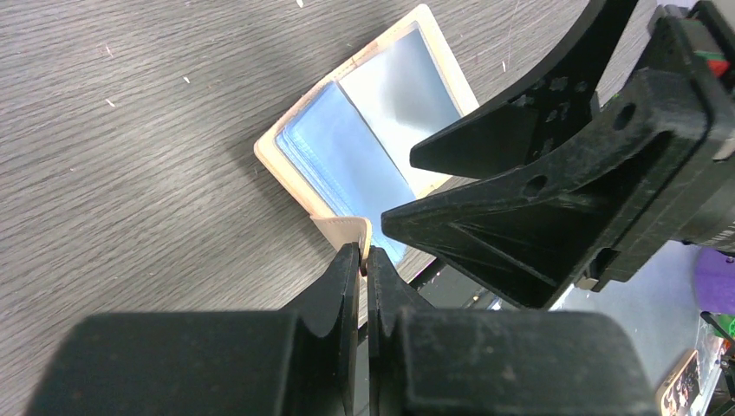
Q: Which object, the surface at <550, 157> or the surface at <497, 22>, has more distance to the camera?
A: Probably the surface at <497, 22>.
Q: Not the pixel distance, the real one: how far is the surface at <725, 157> from the surface at <550, 157>? Answer in mm.
A: roughly 41 mm
Q: How far into the scene is the surface at <487, 51>, counting from the camera? Answer in mm.
A: Looks like 303 mm.
